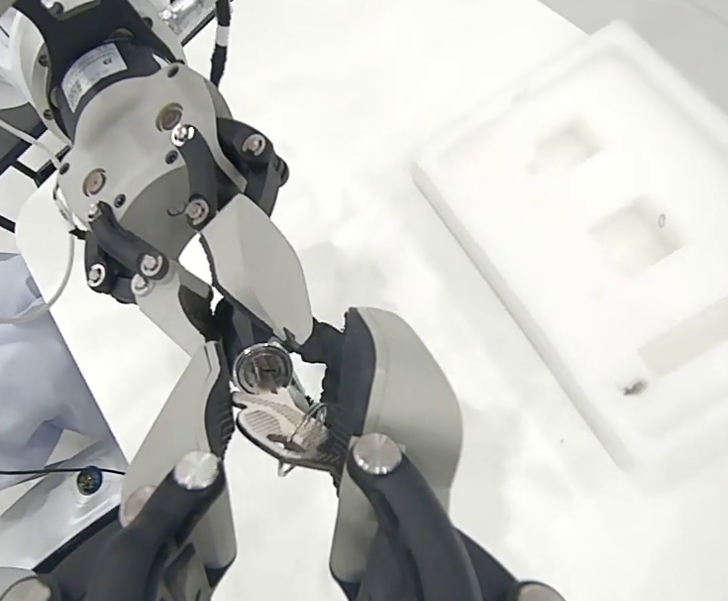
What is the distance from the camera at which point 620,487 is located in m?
0.364

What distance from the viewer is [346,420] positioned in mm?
108

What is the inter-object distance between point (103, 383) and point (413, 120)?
41.8 cm

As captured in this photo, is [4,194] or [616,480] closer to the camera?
[616,480]

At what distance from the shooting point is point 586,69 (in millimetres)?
425

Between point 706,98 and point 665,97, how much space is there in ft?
0.094

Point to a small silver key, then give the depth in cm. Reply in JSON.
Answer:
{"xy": [287, 430], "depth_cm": 13.6}

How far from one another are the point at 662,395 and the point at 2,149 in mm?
1168

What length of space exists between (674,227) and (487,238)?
0.137 meters

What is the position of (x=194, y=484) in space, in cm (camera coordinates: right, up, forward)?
(-3.0, -3.2, 7.7)

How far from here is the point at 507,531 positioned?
1.211ft

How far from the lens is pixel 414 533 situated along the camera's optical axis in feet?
0.244

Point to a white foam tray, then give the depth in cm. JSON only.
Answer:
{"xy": [639, 261], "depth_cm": 38.2}

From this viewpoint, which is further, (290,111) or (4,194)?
(4,194)

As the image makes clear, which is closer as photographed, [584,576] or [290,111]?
[584,576]

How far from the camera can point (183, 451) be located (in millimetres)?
88

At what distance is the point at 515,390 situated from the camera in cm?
39.9

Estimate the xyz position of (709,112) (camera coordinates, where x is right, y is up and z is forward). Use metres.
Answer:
(0.263, 0.144, 0.389)

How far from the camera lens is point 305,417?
0.456ft
